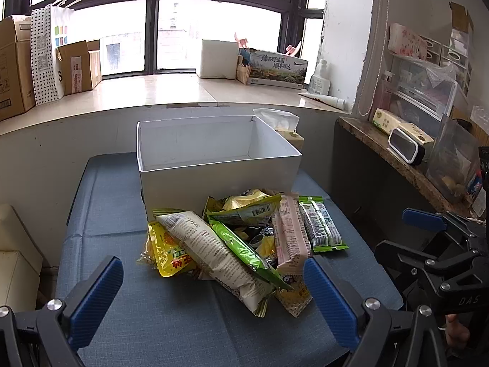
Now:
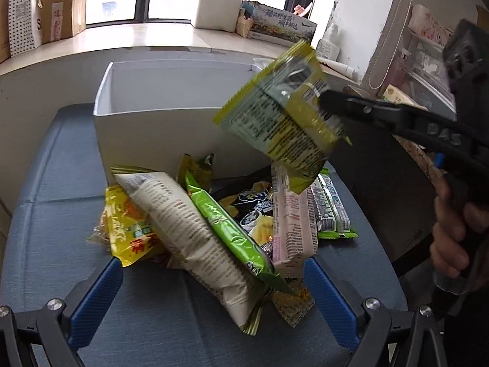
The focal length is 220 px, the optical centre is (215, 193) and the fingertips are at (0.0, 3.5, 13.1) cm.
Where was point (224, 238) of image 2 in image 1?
[236, 252]
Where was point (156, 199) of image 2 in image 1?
[188, 231]
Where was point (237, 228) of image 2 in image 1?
[246, 246]
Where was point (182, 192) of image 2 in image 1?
[206, 225]
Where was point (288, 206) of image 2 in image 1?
[285, 225]
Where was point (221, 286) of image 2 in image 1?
[238, 286]
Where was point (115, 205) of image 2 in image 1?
[157, 236]
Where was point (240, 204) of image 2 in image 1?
[249, 230]
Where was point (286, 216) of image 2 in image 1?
[284, 232]
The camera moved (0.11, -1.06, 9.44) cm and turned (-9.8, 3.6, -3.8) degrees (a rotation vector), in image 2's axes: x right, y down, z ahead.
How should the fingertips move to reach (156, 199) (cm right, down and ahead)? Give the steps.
Match in image 1: (188, 231)
Lens distortion: too large to triangulate
Depth by eye ≈ 19.0 cm
Right of the camera = (x - centre x) · depth / focal length = (156 - 215) · 19.0 / 220 = -5.1 cm
Down from the camera = (y - centre y) · depth / focal length = (199 - 193) · 19.0 / 220 = 0.5 cm
From the fingertips = (right, down, depth) - fingertips = (-5.1, 0.5, 19.0) - (0.0, 3.5, 13.1) = (-5.1, -3.0, 5.9) cm
Between the fingers? no
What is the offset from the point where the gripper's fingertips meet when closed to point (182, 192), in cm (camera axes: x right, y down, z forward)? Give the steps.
Match in image 1: (206, 225)
Lens distortion: small
With the camera's turn undone = (206, 225) rotated by (9.8, -3.6, 3.8) degrees = (191, 186)
Parallax in x = 191 - 182 = 9 px, too small to triangulate
Depth by eye ≈ 21.0 cm
Right of the camera = (x - centre x) · depth / focal length = (182 - 215) · 21.0 / 220 = -3.1 cm
Down from the camera = (y - centre y) · depth / focal length = (192 - 193) · 21.0 / 220 = -0.1 cm
From the fingertips = (right, down, depth) - fingertips = (-3.1, -0.1, 21.0) - (0.0, 3.5, 13.1) = (-3.1, -3.6, 7.9) cm
Between the fingers? no
